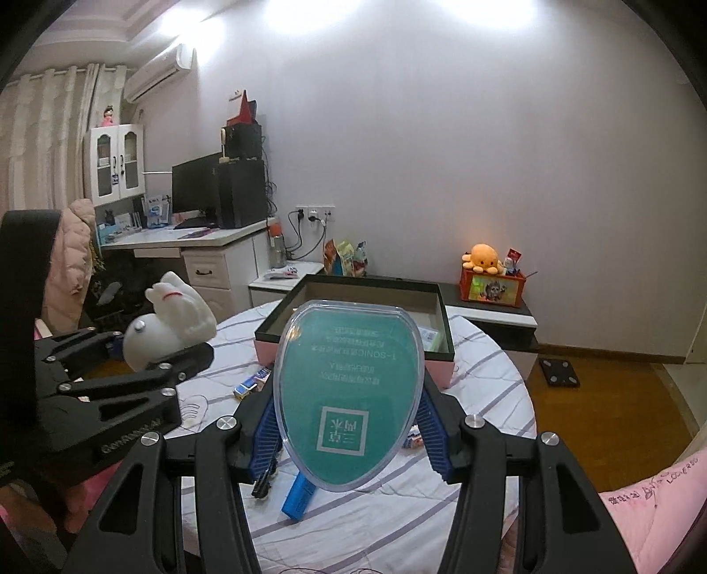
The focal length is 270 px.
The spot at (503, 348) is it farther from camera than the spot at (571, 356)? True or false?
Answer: false
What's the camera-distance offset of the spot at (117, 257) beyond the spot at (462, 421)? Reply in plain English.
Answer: Estimated 4.7 ft.
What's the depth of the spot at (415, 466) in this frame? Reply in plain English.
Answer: It's roughly 0.8 ft from the lens.
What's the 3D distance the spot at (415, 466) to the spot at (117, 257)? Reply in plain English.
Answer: Straight line: 7.5 ft.
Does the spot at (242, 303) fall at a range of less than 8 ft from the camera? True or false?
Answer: true
